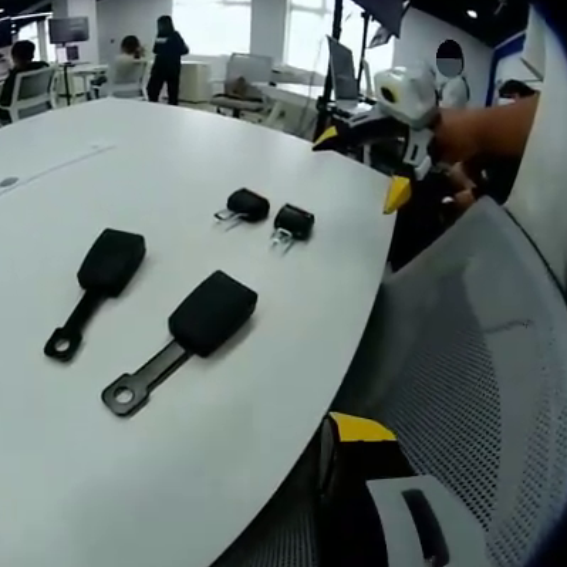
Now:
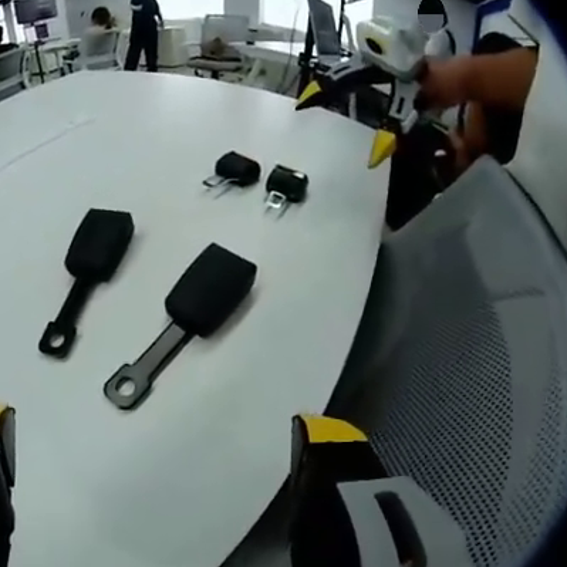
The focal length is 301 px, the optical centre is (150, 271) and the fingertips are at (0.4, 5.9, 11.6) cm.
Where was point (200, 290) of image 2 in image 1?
[203, 313]
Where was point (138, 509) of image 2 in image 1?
[125, 512]
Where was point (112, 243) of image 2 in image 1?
[124, 262]
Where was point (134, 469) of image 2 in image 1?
[124, 473]
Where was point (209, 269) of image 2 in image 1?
[212, 294]
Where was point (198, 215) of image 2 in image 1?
[207, 244]
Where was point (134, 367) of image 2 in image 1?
[133, 377]
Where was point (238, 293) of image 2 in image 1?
[238, 318]
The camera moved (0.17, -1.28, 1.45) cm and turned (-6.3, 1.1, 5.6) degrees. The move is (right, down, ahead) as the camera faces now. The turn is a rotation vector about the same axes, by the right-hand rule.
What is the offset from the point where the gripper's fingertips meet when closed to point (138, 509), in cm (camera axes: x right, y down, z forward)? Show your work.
In image 1: (125, 512)
Lens distortion: noticeable, but triangulation still works here
With the camera's turn undone = (125, 512) rotated by (6.3, -1.1, -5.6) degrees = (142, 464)
Shift in y = 464 - 509 = -45 px
Pixels from centre = 464 - 271 = 193 px
Depth = (focal length * move down - pixels from centre * move ahead) / shift = (301 * (-1.28) - 193 * 1.45) / (-45) = (-385.28 - 279.85) / (-45) = -665.13 / (-45) = 14.8 cm
Right of the camera ≈ -0.8 cm
Down from the camera ≈ 15.2 cm
From the fingertips = (right, down, depth) - fingertips = (-0.8, 15.2, 14.8) - (0.4, 5.9, 11.6) = (-1.2, 9.3, 3.2) cm
Between the fingers? no
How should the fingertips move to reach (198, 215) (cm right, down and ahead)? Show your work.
In image 1: (207, 244)
Lens distortion: too large to triangulate
Depth by eye ≈ 32.5 cm
Right of the camera ≈ 5.2 cm
Down from the camera ≈ -6.2 cm
From the fingertips = (right, down, depth) - fingertips = (5.2, -6.2, 32.5) - (0.4, 5.9, 11.6) = (4.8, -12.1, 20.9) cm
Between the fingers? no
